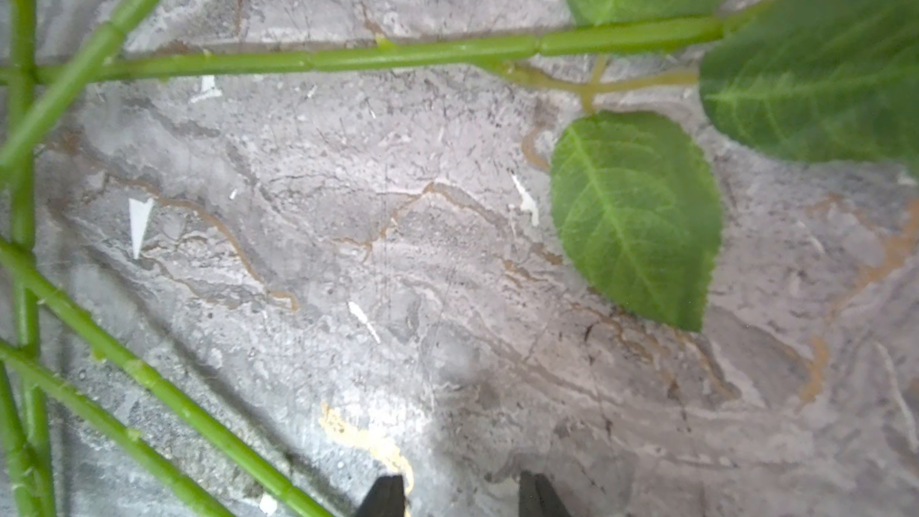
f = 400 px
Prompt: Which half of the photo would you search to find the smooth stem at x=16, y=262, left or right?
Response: left

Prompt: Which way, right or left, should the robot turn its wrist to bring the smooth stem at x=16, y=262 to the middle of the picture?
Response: left

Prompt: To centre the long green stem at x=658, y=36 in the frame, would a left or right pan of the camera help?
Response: right

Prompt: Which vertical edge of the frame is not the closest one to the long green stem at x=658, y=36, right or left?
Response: left

